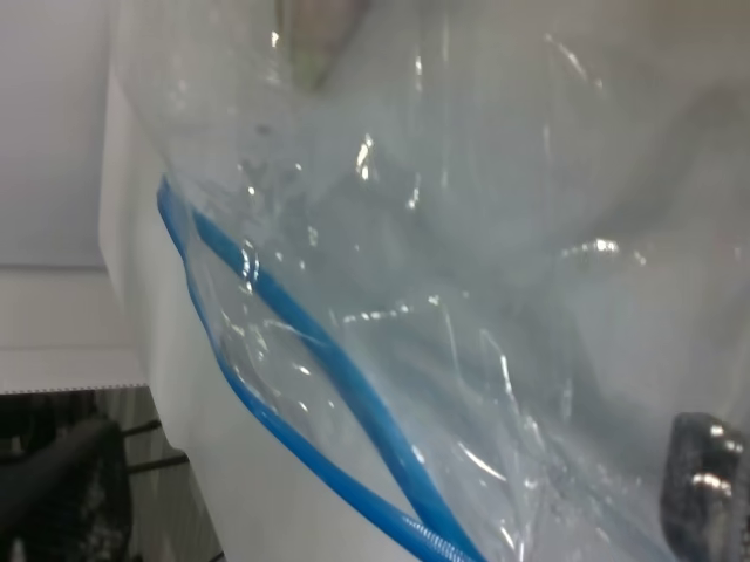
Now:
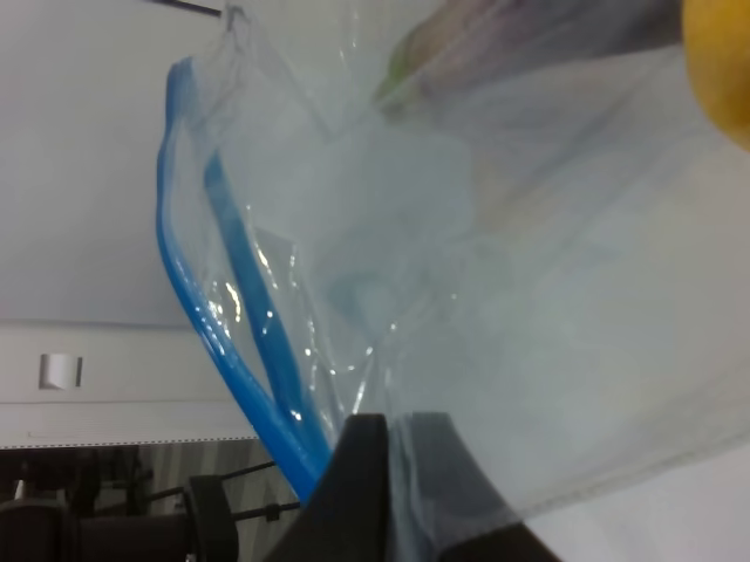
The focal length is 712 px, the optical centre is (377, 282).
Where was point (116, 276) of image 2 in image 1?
[6, 216]
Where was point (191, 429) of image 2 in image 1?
[120, 375]
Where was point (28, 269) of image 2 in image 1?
out of view
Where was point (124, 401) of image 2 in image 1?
[46, 347]
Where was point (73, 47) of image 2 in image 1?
out of view
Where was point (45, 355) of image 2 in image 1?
out of view
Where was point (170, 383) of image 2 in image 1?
[94, 328]
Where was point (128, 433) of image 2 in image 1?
[52, 380]
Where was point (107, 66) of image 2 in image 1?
out of view
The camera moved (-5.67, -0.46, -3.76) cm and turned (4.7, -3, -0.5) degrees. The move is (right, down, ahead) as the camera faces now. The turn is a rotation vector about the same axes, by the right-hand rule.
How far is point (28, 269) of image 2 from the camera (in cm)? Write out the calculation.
Same point in image 1: out of view, so can't triangulate
Depth by eye ≈ 85.6 cm
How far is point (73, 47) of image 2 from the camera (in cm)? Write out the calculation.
Same point in image 1: out of view, so can't triangulate
Depth by eye ≈ 67.5 cm
